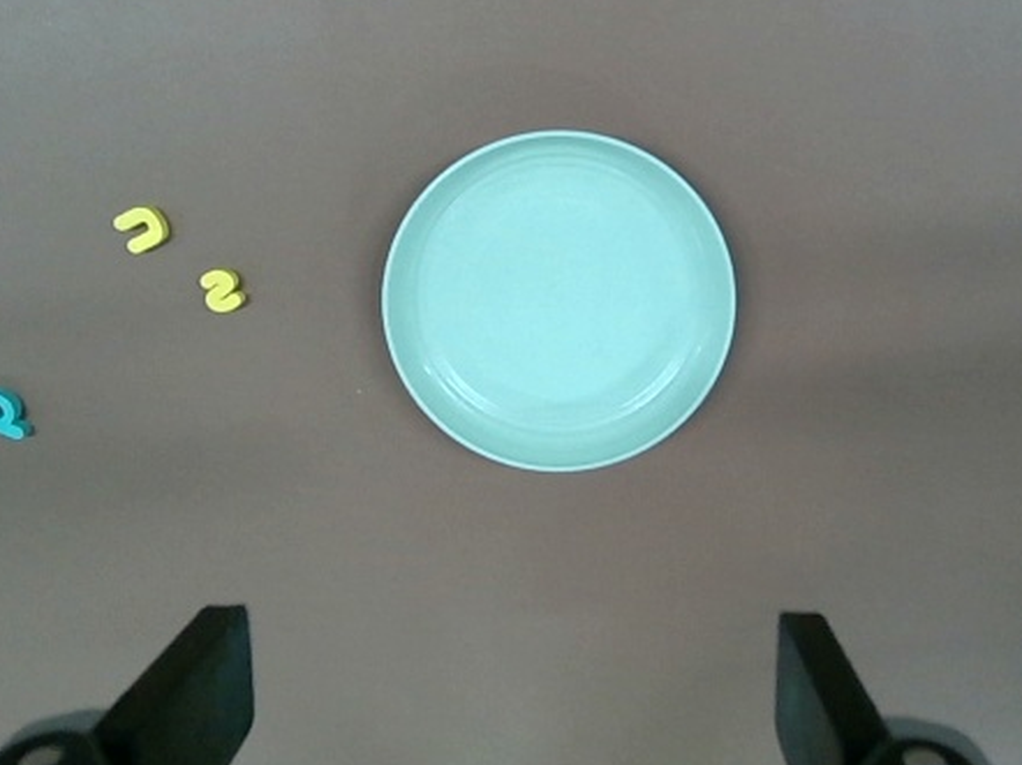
Would you mind estimating how wide the blue plate is?
Around 0.198 meters, I'd say.
Can you tell how far the blue plate is from the camera?
About 0.522 meters.
